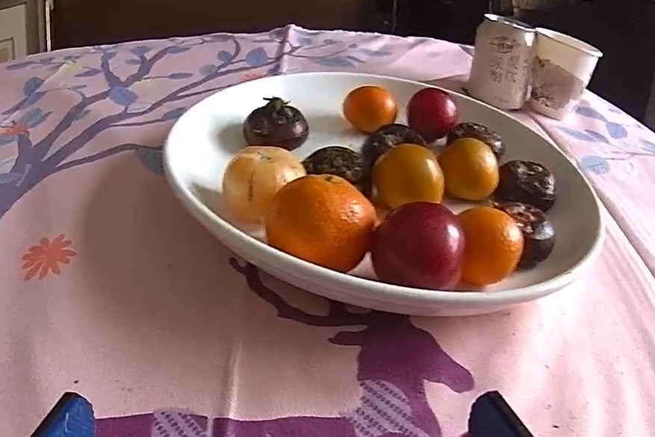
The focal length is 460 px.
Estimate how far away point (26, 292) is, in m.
0.20
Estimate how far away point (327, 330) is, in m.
0.19
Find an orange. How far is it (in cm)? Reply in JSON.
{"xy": [322, 221], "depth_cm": 17.6}
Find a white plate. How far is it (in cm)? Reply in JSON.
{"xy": [201, 143], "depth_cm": 26.8}
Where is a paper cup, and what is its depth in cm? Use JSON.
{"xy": [563, 69], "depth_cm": 35.9}
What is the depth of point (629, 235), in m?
0.25
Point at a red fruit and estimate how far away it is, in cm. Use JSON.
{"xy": [418, 248], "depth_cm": 16.5}
